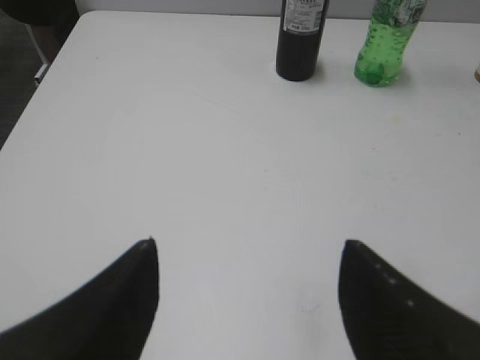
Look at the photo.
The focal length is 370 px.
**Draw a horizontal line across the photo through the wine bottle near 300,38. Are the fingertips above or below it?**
Below.

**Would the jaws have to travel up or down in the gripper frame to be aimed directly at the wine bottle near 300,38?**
Up.

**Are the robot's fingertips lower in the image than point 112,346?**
No.

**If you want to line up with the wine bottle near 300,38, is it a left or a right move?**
Right.

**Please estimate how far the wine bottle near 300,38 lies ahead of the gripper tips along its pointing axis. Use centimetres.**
Roughly 41.3 cm.

